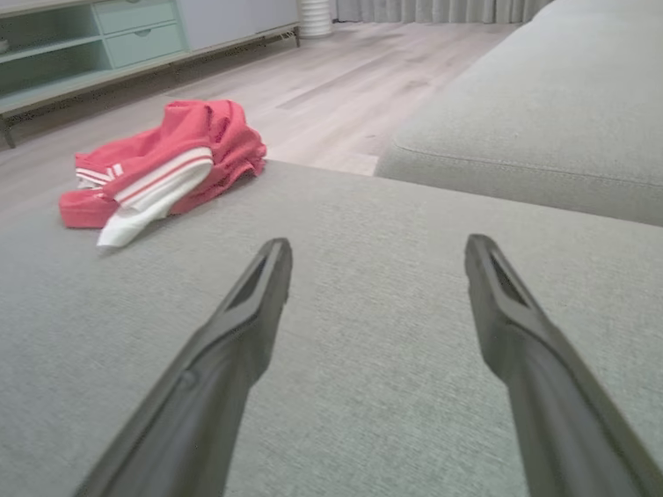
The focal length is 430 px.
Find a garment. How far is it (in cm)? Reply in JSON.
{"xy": [162, 170], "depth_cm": 37.8}
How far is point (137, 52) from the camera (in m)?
2.130
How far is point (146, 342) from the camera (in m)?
0.250
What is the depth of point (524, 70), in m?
0.746
